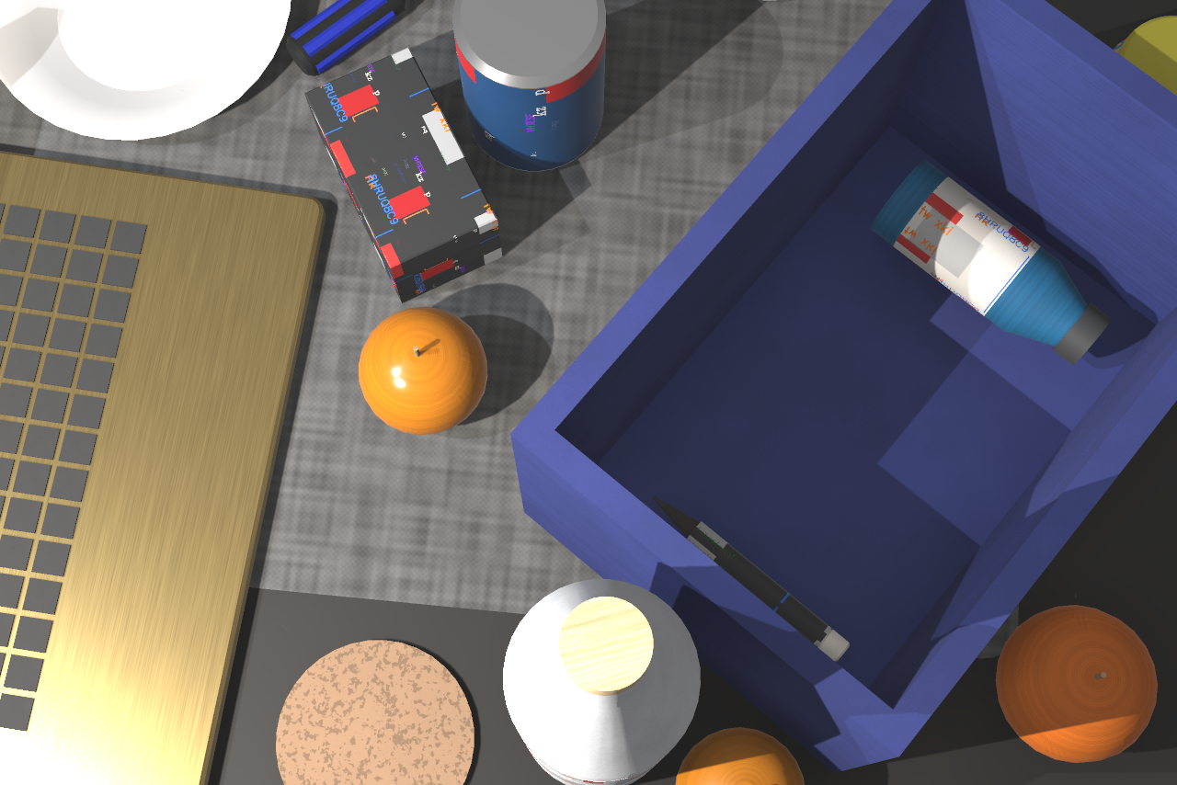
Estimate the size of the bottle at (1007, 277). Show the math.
Real size ≈ 12.3 cm
Opposite edges: (895, 192), (1093, 342)
Apparent size = √((1093 - 895)² + (342 - 192)²) = 248 px
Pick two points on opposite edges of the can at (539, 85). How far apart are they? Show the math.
Real size ≈ 7.1 cm
Opposite edges: (462, 85), (603, 85)
Apparent size = 603 - 462 = 141 px
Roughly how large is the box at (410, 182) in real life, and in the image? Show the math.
Real size ≈ 11.7 cm
Opposite edges: (355, 70), (457, 277)
Apparent size = √((457 - 355)² + (277 - 70)²) = 231 px
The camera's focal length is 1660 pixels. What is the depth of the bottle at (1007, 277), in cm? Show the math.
Depth = focal length · real size / apparent size = 1660 · 12.3 / 248 = 82.3 cm
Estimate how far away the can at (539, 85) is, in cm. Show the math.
Depth = focal length · real size / apparent size = 1660 · 7.1 / 141 = 83.6 cm
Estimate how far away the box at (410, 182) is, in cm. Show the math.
Depth = focal length · real size / apparent size = 1660 · 11.7 / 231 = 84.1 cm
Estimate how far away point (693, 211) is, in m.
0.885
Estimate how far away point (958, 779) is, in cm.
81.0
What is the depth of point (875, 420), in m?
0.853
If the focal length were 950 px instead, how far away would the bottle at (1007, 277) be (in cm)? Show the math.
Depth = focal length · real size / apparent size = 950 · 12.3 / 248 = 47.1 cm
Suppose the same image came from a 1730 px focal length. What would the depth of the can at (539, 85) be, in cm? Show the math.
Depth = focal length · real size / apparent size = 1730 · 7.1 / 141 = 87.1 cm
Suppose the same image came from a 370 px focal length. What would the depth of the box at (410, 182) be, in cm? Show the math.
Depth = focal length · real size / apparent size = 370 · 11.7 / 231 = 18.7 cm
